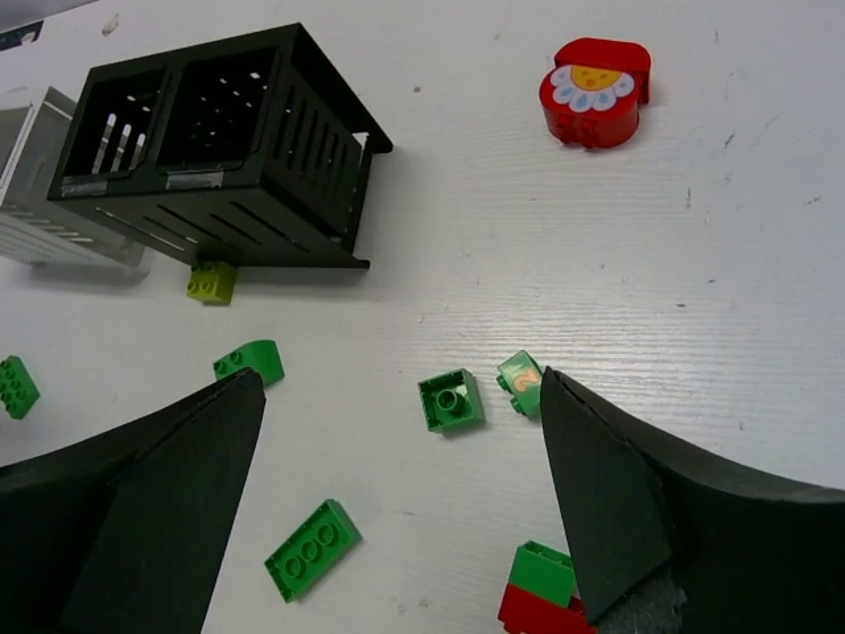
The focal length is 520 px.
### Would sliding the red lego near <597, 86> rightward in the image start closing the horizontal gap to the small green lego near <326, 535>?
no

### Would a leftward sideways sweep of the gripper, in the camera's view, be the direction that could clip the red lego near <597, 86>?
no

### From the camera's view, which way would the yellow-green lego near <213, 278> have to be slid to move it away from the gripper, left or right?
left

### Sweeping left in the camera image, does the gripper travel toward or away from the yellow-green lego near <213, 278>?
toward

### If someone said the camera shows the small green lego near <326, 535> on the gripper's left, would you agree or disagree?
agree

